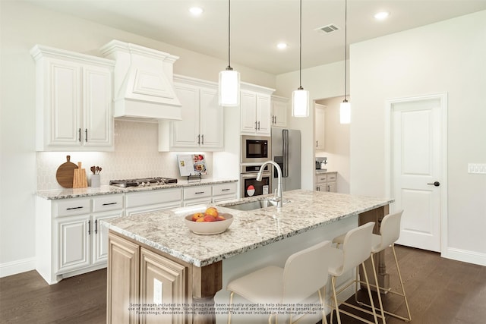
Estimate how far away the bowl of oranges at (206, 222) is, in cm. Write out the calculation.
Edges: (184, 219), (233, 219)
Actual size ≈ 26.9 cm
Size in the image = 233 - 184 = 49 px
Focal length ≈ 300 px
Distance from the camera = focal length × actual size / size in the image = 300 × 26.9 / 49 = 164.7 cm
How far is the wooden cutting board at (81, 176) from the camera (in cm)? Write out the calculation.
Edges: (78, 162), (80, 188)
Actual size ≈ 31.3 cm
Size in the image = √((80 - 78)² + (188 - 162)²) = 26 px
Distance from the camera = focal length × actual size / size in the image = 300 × 31.3 / 26 = 361.2 cm
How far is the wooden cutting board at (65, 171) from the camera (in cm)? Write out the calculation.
Edges: (70, 155), (61, 187)
Actual size ≈ 38.2 cm
Size in the image = √((70 - 61)² + (187 - 155)²) = 33 px
Distance from the camera = focal length × actual size / size in the image = 300 × 38.2 / 33 = 347.3 cm
